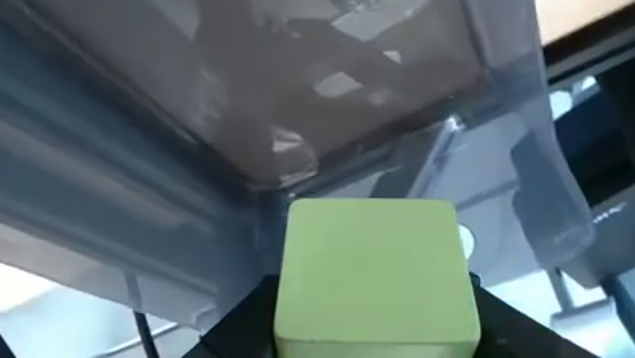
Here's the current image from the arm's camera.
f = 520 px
**Camera distance of the light green block at 375,309?
Options: 0.314 meters | 0.124 meters | 0.197 meters | 0.077 meters**
0.077 meters

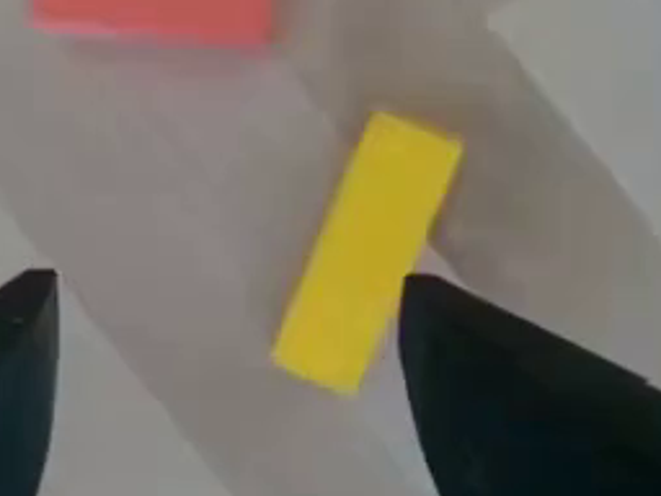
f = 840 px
**Camera distance of point 610,293?
Options: 0.247 meters | 0.480 meters**
0.247 meters

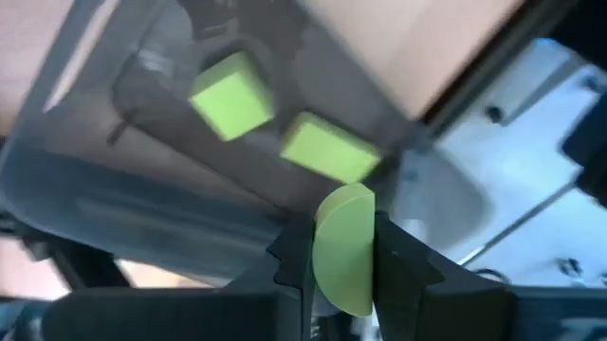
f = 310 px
**Camera distance of point 285,63?
Options: 0.105 meters | 0.174 meters**
0.174 meters

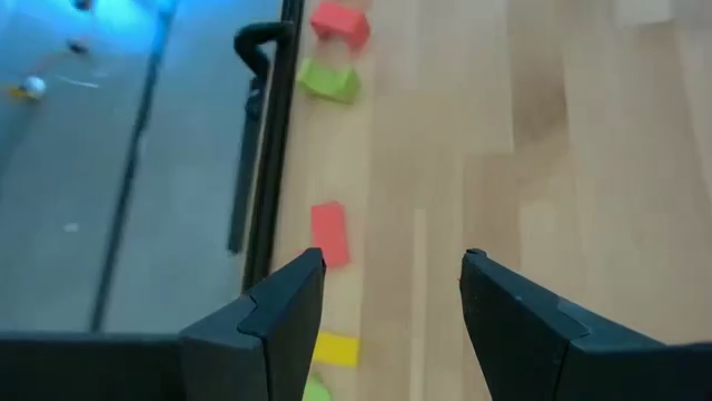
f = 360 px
**Camera distance of the red block at 328,233?
Options: 0.360 meters | 0.240 meters**
0.360 meters

